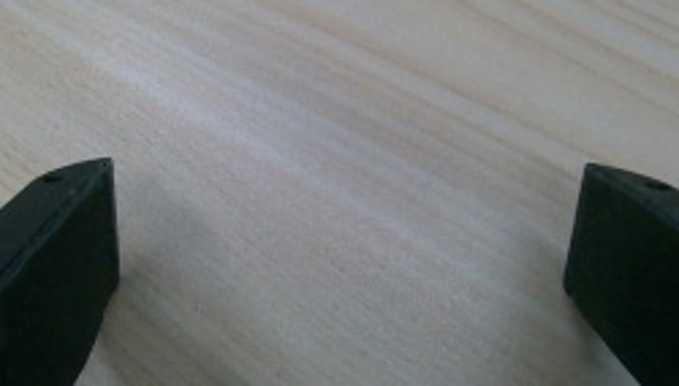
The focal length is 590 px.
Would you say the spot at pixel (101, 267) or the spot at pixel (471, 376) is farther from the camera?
the spot at pixel (471, 376)

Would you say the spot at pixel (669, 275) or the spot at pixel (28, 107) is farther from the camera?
the spot at pixel (28, 107)

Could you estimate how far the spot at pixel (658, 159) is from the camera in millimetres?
~122 mm

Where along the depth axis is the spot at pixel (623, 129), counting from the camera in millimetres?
~124 mm

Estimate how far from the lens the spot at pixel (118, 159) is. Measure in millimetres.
~112 mm

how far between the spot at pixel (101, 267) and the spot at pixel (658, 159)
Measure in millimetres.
~106 mm

